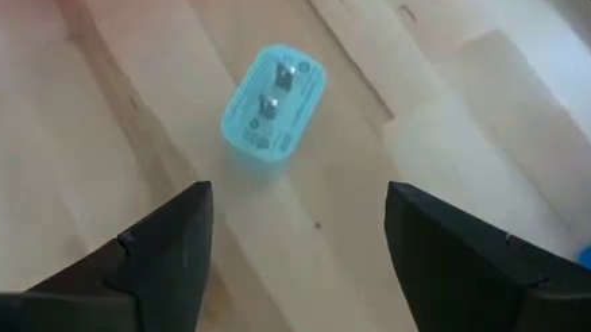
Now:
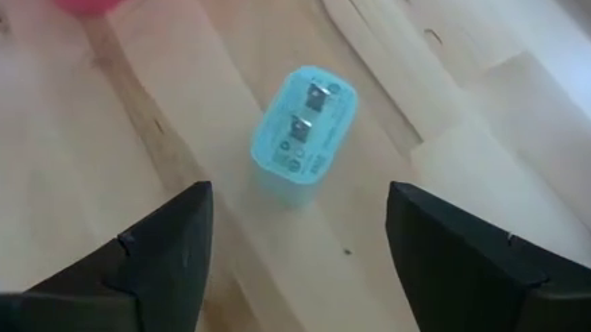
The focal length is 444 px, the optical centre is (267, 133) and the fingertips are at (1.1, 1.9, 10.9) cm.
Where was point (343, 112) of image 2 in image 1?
[311, 90]
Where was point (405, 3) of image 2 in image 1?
out of view
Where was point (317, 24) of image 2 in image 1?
[292, 0]
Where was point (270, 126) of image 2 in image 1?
[240, 104]
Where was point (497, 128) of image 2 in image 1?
[466, 105]
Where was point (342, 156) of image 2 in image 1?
[310, 133]
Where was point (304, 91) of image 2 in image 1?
[273, 70]
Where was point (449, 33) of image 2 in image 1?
[423, 9]
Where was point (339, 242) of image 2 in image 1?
[309, 216]
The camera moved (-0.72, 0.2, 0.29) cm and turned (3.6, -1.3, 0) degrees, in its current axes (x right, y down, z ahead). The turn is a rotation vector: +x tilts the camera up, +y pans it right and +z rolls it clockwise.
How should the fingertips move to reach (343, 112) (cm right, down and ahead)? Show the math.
Match in image 1: (311, 90)
Lens distortion: small
Corrected for the turn = (311, 90) rotated by (-3.6, 1.3, 0) degrees = (321, 118)
Parallax in x = 321 - 343 = -22 px
Pixels from centre = 321 - 267 = 54 px
Depth = (focal length * move right - pixels from centre * move ahead) / parallax = (444 * (-0.72) - 54 * 0.29) / (-22) = (-319.68 - 15.66) / (-22) = -335.34 / (-22) = 15.2 cm
Right of the camera = (x - centre x) * depth / focal length = (343 - 267) * 15.2 / 444 = 2.6 cm
Down from the camera = (y - centre y) * depth / focal length = (112 - 133) * 15.2 / 444 = -0.7 cm
Offset = (right, down, depth) - fingertips = (2.6, -0.7, 15.2) - (1.1, 1.9, 10.9) = (1.5, -2.6, 4.3) cm
Would the fingertips close on that exact spot? no
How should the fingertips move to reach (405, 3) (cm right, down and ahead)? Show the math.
Match in image 1: out of view, so can't triangulate
Depth by eye ~ 22.4 cm
Right of the camera = (x - centre x) * depth / focal length = (405 - 267) * 22.4 / 444 = 7.0 cm
Down from the camera = (y - centre y) * depth / focal length = (3 - 133) * 22.4 / 444 = -6.6 cm
Offset = (right, down, depth) - fingertips = (7.0, -6.6, 22.4) - (1.1, 1.9, 10.9) = (5.9, -8.5, 11.5) cm
Would the fingertips close on that exact spot? no
